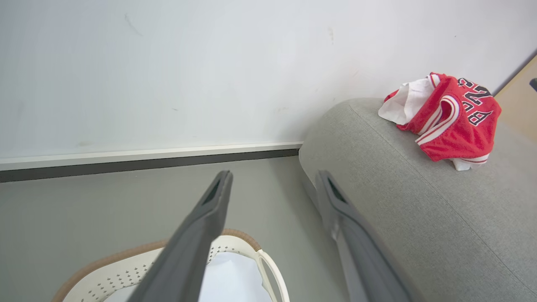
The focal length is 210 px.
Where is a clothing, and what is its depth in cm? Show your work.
Position in the image: (453, 117)
Edge pixels: (409, 82), (491, 151)
Size in the image = sqrt((491 - 409)**2 + (151 - 82)**2) = 107 px
Real size ~ 19.5 cm
Depth = focal length * real size / size in the image = 210 * 19.5 / 107 = 38.3 cm
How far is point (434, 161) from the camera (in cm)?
38.7
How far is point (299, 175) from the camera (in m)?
0.761
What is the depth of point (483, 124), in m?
0.388
